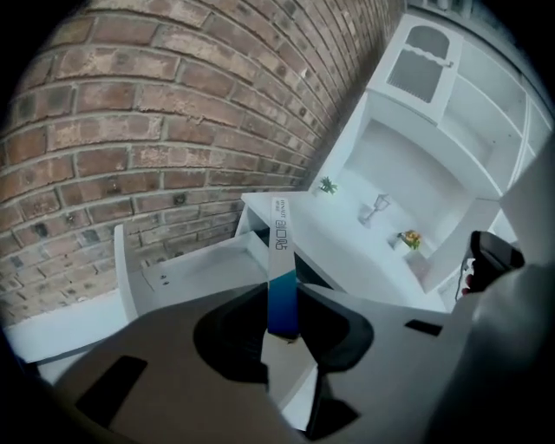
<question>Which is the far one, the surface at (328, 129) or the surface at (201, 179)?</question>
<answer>the surface at (328, 129)</answer>
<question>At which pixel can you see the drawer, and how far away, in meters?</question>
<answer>(204, 271), 0.307 meters</answer>
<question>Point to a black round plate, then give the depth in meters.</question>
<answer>not in this picture</answer>
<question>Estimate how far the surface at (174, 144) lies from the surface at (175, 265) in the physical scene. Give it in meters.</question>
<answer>0.261 meters</answer>
